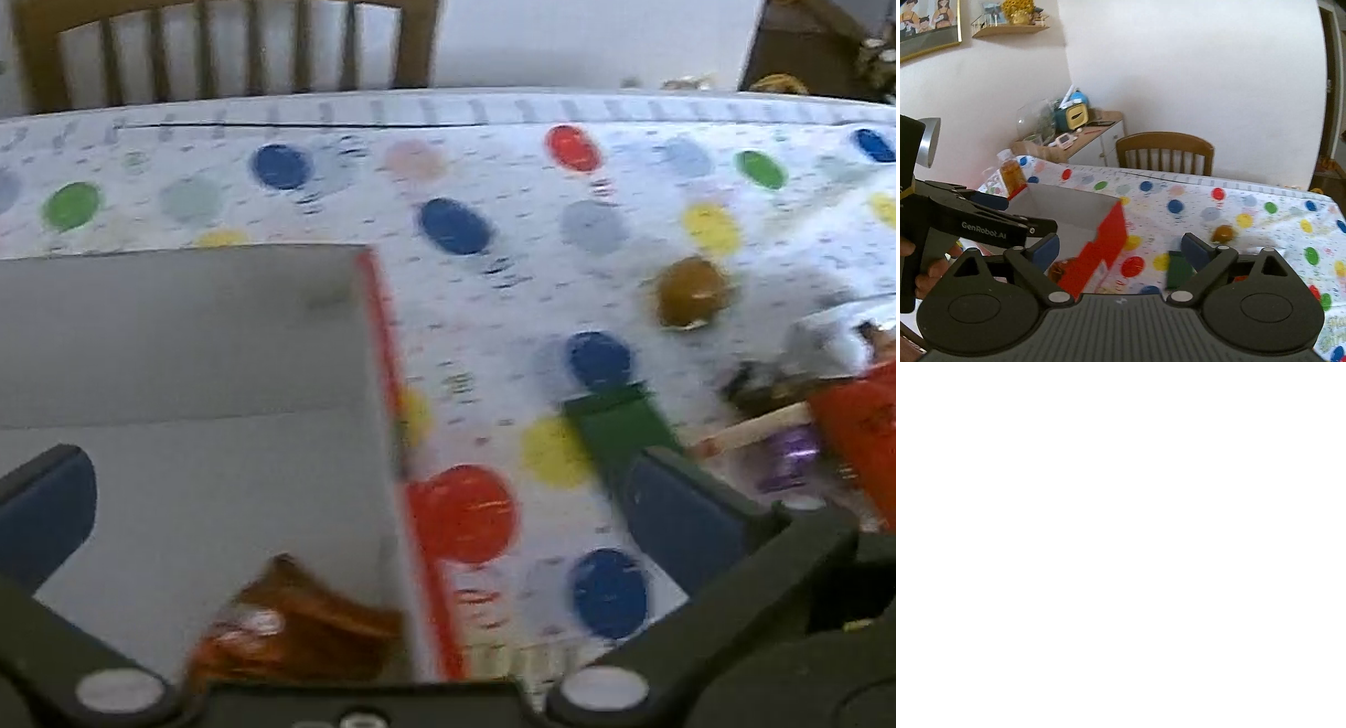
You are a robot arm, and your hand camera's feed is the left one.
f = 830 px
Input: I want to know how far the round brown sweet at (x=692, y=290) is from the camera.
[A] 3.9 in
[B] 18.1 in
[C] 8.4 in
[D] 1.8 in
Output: B
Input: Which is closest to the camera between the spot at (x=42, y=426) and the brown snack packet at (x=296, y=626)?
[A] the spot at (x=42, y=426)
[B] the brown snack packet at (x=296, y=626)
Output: B
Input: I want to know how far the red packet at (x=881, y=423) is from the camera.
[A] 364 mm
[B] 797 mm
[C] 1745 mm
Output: A
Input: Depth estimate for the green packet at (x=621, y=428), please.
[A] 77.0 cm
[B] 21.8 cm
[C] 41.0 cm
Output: C
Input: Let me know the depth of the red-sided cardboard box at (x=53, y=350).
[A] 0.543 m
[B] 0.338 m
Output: B
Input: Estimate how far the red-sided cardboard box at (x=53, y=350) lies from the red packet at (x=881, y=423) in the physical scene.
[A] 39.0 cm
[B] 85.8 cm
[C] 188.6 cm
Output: A
